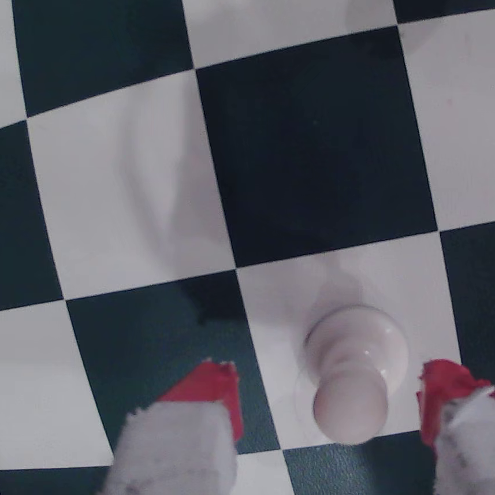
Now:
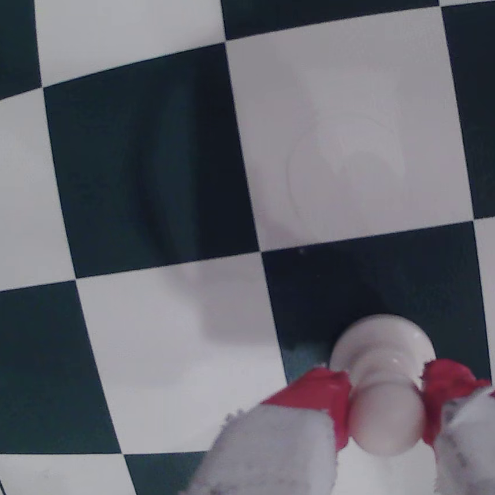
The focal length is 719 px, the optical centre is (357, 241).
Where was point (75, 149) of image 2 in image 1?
[103, 358]
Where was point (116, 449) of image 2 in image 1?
out of view
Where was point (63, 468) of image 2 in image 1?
out of view
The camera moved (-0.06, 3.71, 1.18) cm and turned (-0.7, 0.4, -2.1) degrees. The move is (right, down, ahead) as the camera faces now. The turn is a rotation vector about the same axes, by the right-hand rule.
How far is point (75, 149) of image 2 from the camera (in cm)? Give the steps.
In image 1: (103, 358)
Lens distortion: too large to triangulate
Depth ≈ 12.2 cm
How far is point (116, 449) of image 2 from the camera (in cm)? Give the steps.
In image 1: out of view, so can't triangulate
Depth ≈ 13.3 cm
